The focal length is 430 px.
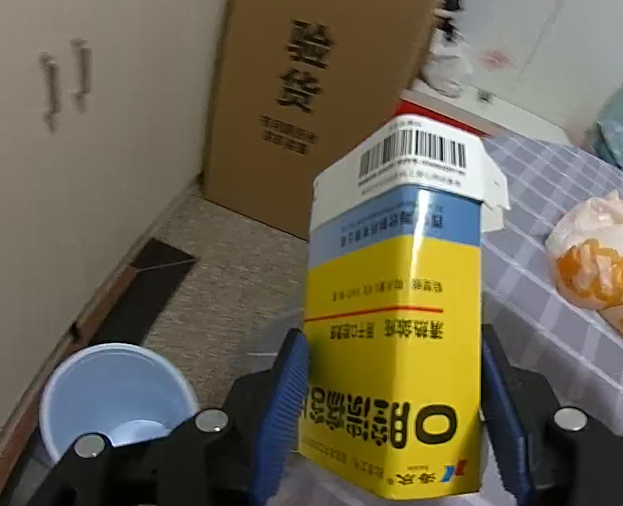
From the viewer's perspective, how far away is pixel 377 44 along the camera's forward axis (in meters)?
0.819

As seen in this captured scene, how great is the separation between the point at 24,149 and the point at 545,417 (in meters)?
0.663

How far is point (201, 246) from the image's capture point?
1.131 m

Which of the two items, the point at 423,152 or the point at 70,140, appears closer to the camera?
the point at 423,152

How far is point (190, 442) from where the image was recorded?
7.4 centimetres

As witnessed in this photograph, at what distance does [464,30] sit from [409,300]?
61.59 inches

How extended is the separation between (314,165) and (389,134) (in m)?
0.982

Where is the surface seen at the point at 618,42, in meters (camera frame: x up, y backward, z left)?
(0.780, -1.118, -1.097)

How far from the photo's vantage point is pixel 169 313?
0.970m

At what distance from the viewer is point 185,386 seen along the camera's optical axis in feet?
1.934

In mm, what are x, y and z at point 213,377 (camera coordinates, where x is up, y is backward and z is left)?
(-269, -887, 220)

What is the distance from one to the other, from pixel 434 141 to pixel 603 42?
163.4 centimetres

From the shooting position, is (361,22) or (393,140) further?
(361,22)

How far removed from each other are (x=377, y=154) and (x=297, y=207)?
1.068 meters

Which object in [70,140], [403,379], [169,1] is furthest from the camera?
[169,1]

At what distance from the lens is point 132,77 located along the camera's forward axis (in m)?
0.692

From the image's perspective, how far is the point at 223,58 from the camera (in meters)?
0.944

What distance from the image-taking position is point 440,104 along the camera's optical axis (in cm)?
123.2

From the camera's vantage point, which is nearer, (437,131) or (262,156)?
(437,131)

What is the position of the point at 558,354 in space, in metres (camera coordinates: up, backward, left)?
(-0.058, -0.201, -0.133)

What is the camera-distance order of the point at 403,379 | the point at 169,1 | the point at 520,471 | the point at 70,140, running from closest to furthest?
1. the point at 520,471
2. the point at 403,379
3. the point at 70,140
4. the point at 169,1

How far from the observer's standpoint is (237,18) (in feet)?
2.833

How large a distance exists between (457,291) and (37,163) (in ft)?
2.169
